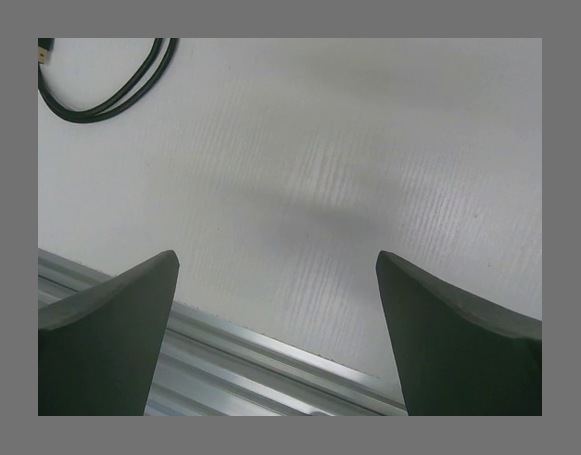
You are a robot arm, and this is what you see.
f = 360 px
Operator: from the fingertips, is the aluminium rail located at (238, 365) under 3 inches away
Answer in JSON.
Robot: {"result": false}
